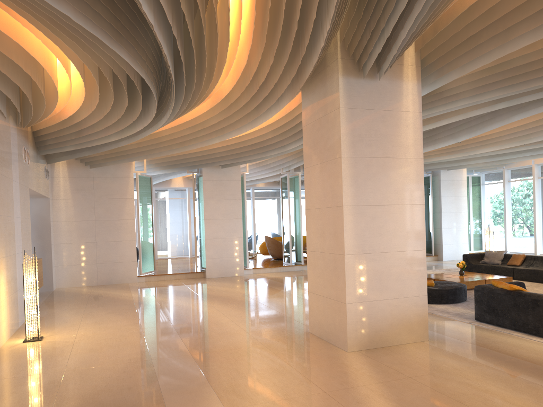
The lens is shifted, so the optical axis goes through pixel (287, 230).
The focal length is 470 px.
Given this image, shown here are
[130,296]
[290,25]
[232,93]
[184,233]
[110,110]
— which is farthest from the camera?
[184,233]

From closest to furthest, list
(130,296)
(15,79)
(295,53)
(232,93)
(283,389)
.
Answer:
(283,389) < (295,53) < (15,79) < (232,93) < (130,296)

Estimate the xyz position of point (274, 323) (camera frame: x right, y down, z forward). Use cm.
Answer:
(-22, 156, 791)

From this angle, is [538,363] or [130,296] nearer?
[538,363]

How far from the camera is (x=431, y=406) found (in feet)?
13.8

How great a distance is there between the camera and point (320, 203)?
262 inches

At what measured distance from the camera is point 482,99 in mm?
7333

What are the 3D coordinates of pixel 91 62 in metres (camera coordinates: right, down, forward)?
(-2.70, -2.31, 6.46)

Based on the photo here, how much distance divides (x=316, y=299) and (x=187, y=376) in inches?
91.2

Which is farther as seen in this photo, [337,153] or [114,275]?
[114,275]

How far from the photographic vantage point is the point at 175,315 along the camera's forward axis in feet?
29.4

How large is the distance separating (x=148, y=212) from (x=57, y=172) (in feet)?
9.46

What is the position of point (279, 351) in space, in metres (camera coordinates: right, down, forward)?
(-0.11, 1.59, 6.19)

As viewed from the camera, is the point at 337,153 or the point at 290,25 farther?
the point at 337,153

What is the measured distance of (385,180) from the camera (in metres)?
6.21

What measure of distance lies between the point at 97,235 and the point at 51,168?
230cm

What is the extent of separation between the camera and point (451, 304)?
901 cm

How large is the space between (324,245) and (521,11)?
3.53 meters

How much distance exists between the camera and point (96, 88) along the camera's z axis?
8.02 meters

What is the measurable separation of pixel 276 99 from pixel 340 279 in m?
3.02

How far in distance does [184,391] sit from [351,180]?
320cm

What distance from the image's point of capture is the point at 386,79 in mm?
6210

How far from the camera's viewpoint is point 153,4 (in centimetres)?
430
